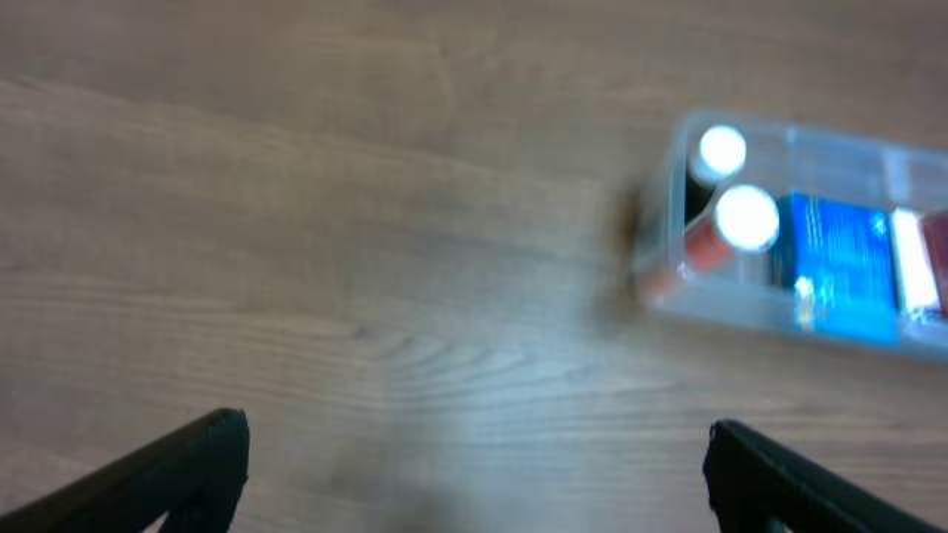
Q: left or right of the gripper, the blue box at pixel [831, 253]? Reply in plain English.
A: From what I can see, right.
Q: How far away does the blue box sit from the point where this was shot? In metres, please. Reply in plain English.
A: Maybe 0.384 m.
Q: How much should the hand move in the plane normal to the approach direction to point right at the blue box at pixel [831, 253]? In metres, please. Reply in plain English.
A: It's 0.287 m to the right and 0.087 m down in the gripper's frame.
